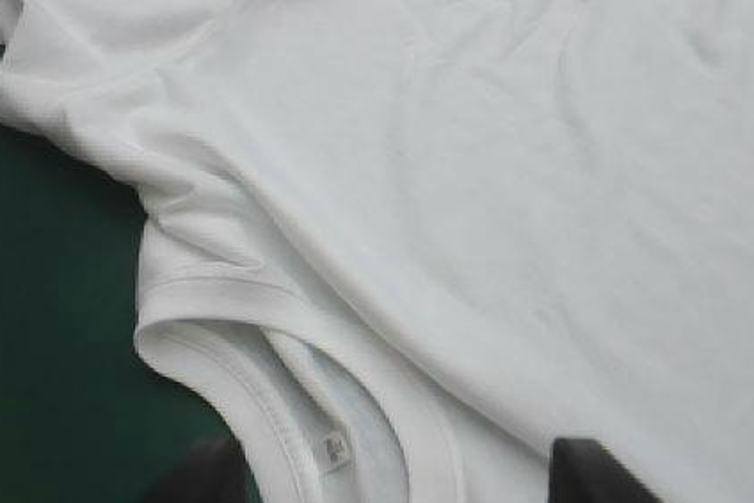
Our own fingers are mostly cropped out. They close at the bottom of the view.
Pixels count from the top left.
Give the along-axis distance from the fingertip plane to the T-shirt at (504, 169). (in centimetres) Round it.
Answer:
34 centimetres
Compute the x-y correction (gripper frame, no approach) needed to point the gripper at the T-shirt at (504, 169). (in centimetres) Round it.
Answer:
Right by 6 centimetres; down by 4 centimetres
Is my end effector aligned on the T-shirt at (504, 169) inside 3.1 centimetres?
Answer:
No
